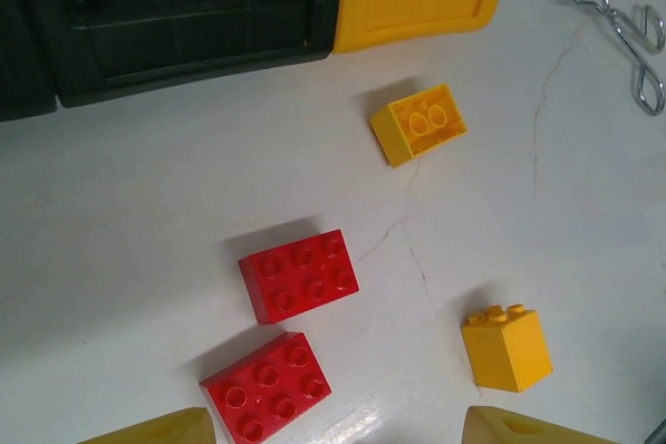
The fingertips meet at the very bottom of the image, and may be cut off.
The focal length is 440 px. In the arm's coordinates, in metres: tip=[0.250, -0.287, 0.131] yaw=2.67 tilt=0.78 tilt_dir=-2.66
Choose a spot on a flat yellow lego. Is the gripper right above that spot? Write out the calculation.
Flat yellow lego: pixel (420, 124)
Spot straight below the gripper: (220, 388)
Offset right in the picture ≈ 0.107 m
Offset up in the picture ≈ 0.138 m
Picture right, in the arm's axes = (cos(yaw), sin(yaw)) = (cos(2.67), sin(2.67)) = (-0.891, 0.454)
Picture up, in the arm's axes = (-sin(yaw), cos(yaw)) = (-0.454, -0.891)
Move = offset right · picture right + offset up · picture up = 0.107 · (-0.891, 0.454) + 0.138 · (-0.454, -0.891) = (-0.158, -0.074) m
Goal = tip + move = (0.250, -0.287) + (-0.158, -0.074) = (0.092, -0.361) m
Length of the move = √((-0.158)² + (-0.074)²) = 0.174 m
Lined up (within 0.02 m)? 0.174 ≥ 0.02, so no
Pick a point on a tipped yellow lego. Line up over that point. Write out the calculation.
Tipped yellow lego: pixel (508, 349)
Spot straight below the gripper: (220, 388)
Offset right in the picture ≈ 0.153 m
Offset up in the picture ≈ 0.012 m
Picture right, in the arm's axes = (cos(yaw), sin(yaw)) = (cos(2.67), sin(2.67)) = (-0.891, 0.454)
Picture up, in the arm's axes = (-sin(yaw), cos(yaw)) = (-0.454, -0.891)
Move = offset right · picture right + offset up · picture up = 0.153 · (-0.891, 0.454) + 0.012 · (-0.454, -0.891) = (-0.142, 0.059) m
Goal = tip + move = (0.250, -0.287) + (-0.142, 0.059) = (0.108, -0.228) m
Length of the move = √((-0.142)² + 0.059²) = 0.154 m
Lined up already (within 0.02 m)? 0.154 ≥ 0.02, so no
